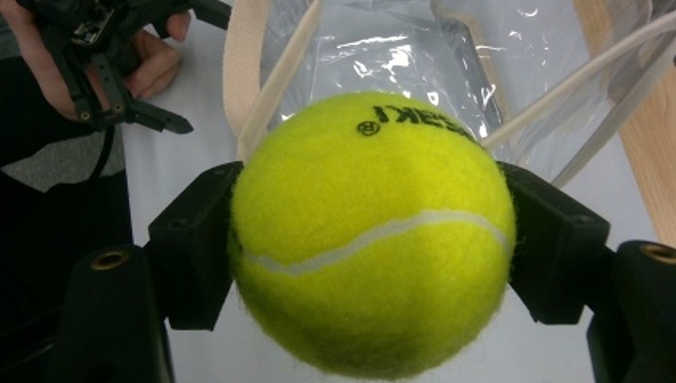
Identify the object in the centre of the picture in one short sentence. It is a yellow-green tennis ball held between two black gripper fingers.
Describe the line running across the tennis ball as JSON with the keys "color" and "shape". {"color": "white", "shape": "wavy"}
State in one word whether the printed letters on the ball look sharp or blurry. Blurry
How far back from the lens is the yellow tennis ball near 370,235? 0.063 m.
